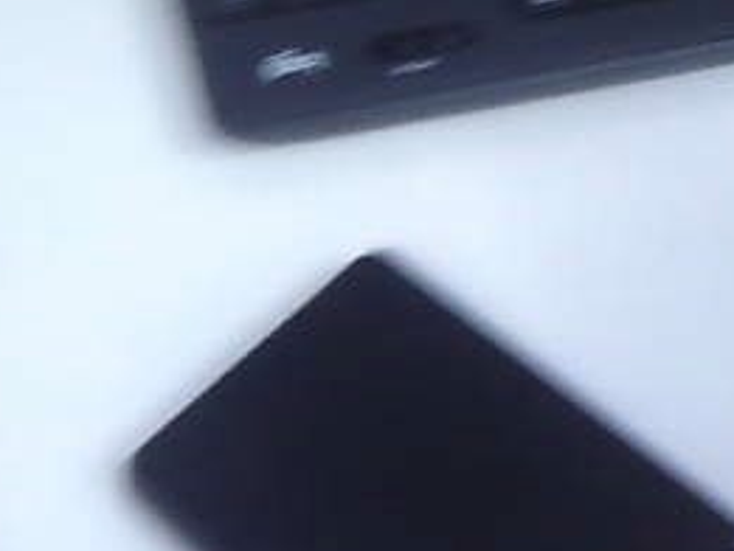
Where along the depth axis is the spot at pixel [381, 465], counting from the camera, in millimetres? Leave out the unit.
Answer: 268
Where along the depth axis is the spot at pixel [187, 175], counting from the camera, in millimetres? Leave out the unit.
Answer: 323
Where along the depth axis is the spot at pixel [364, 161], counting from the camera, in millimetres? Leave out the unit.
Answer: 327
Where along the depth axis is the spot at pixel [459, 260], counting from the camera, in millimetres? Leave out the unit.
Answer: 311
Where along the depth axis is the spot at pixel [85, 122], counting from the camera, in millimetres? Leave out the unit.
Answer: 332
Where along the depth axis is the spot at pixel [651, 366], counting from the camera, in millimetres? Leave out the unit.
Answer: 296
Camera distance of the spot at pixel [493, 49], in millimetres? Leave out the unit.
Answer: 327
